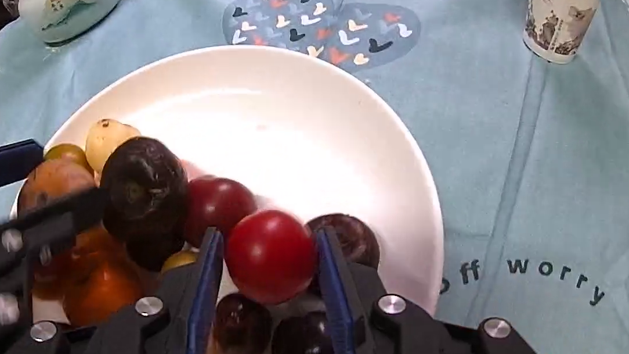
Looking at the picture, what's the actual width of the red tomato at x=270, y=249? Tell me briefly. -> Maybe 29 mm.
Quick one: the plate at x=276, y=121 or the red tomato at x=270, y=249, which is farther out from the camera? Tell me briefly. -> The plate is the more distant one.
